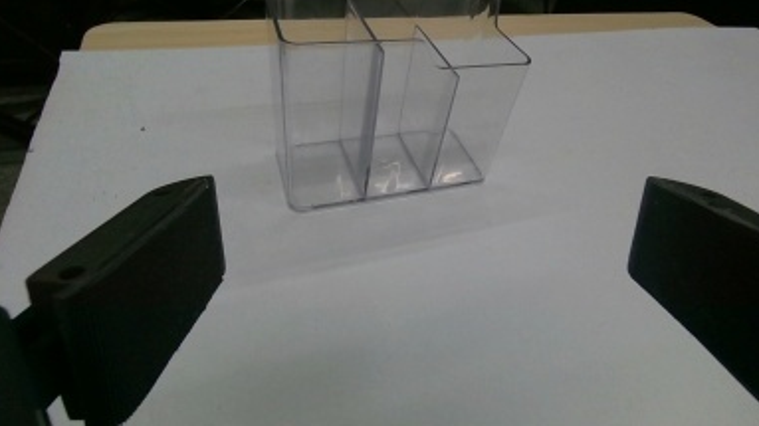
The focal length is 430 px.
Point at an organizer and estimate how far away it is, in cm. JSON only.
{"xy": [399, 72], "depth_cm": 19.7}
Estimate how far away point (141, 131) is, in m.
0.272
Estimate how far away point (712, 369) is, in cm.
20.6
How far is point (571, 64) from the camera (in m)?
0.420
